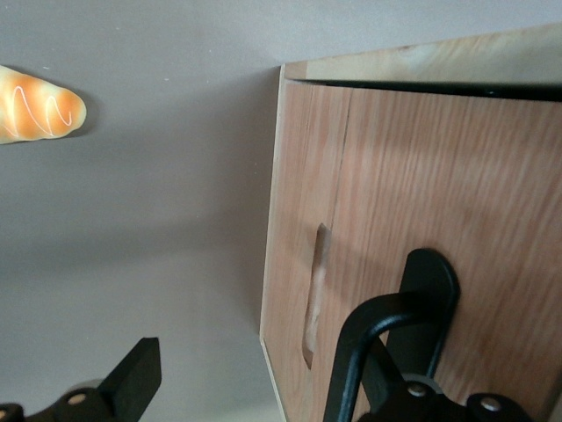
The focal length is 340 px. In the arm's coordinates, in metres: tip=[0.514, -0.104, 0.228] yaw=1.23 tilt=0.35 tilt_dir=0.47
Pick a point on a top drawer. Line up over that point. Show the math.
Top drawer: at (457, 175)
Going straight down, the gripper lands at: (216, 185)
Offset right in the image ≈ 0.068 m
Offset up in the image ≈ 0.078 m
Image right, in the arm's axes = (cos(yaw), sin(yaw)) = (cos(1.23), sin(1.23)) = (0.334, 0.942)
Image up, in the arm's axes = (-sin(yaw), cos(yaw)) = (-0.942, 0.334)
Move = offset right × image right + offset up × image up = 0.068 × (0.334, 0.942) + 0.078 × (-0.942, 0.334) = (-0.051, 0.090) m
Goal = tip + move = (0.514, -0.104) + (-0.051, 0.090) = (0.463, -0.014) m
Distance to move = √((-0.051)² + 0.090²) = 0.103 m
Lined up to begin with (within 0.02 m)? 0.103 ≥ 0.02, so no
